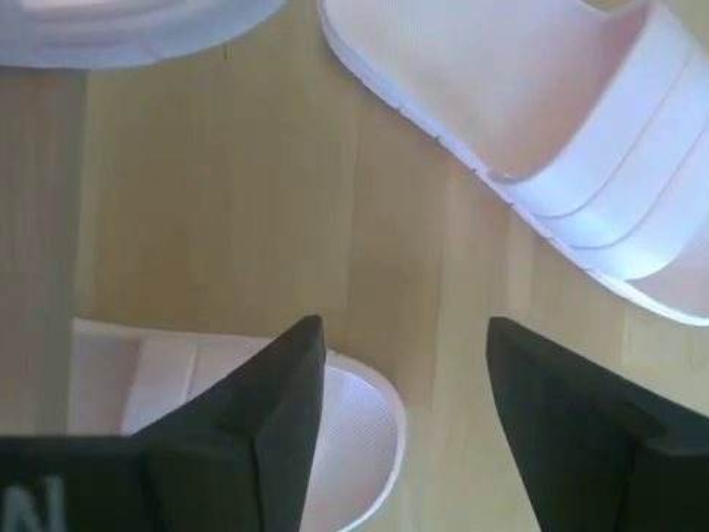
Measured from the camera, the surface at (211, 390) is 7.2 cm away.
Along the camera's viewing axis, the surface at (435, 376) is 25.1 cm out.
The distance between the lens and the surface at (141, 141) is 26.2 cm.
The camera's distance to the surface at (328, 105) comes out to 25.4 cm.
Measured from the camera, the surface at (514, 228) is 24.7 cm away.
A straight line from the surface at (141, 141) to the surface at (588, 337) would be 26.0 cm long.
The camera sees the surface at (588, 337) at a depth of 24.5 cm.
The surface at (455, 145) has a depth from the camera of 22.9 cm.
